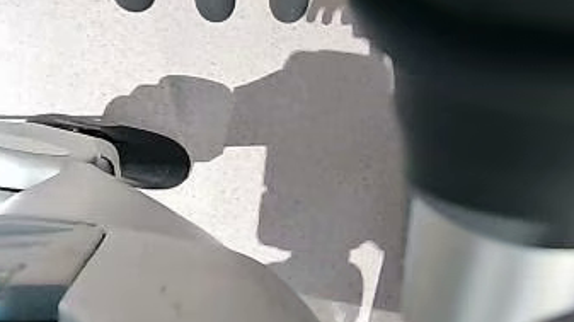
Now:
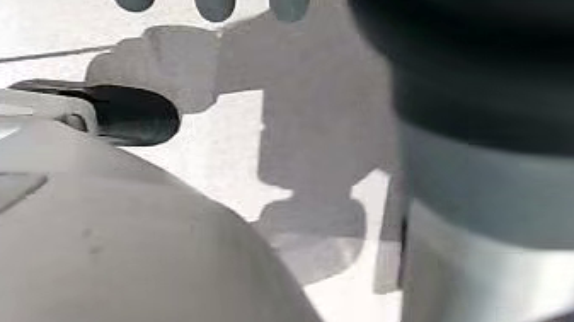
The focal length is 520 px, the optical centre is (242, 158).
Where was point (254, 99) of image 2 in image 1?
[261, 154]
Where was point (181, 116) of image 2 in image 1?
[192, 163]
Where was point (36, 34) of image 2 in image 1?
[63, 72]
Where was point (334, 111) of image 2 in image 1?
[339, 175]
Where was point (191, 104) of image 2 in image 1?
[203, 153]
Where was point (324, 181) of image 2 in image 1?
[323, 243]
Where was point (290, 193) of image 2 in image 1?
[289, 252]
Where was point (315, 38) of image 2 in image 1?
[328, 103]
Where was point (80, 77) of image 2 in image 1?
[98, 116]
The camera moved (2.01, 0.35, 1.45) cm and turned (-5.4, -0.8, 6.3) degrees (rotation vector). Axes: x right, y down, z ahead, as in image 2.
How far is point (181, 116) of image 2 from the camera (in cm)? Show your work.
In image 1: (192, 163)
Lens distortion: small
Corrected for the turn = (192, 163) rotated by (5.4, 0.8, -6.3) degrees = (197, 119)
Disparity in x = 197 − 181 = 16 px
Pixels from centre = 197 − 242 = -45 px
Depth = (focal length × move right − pixels from centre × move ahead) ÷ disparity = (520 × 2.01 − (-45) × 1.45) ÷ 16 = (1045.2 − (-65.25)) ÷ 16 = 1110.45 ÷ 16 = 69.4 cm
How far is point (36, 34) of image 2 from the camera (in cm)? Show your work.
In image 1: (63, 72)
Lens distortion: small
Corrected for the turn = (63, 72) rotated by (5.4, 0.8, -6.3) degrees = (57, 42)
Disparity in x = 57 − 36 = 21 px
Pixels from centre = 57 − 242 = -185 px
Depth = (focal length × move right − pixels from centre × move ahead) ÷ disparity = (520 × 2.01 − (-185) × 1.45) ÷ 21 = (1045.2 − (-268.25)) ÷ 21 = 1313.45 ÷ 21 = 62.5 cm
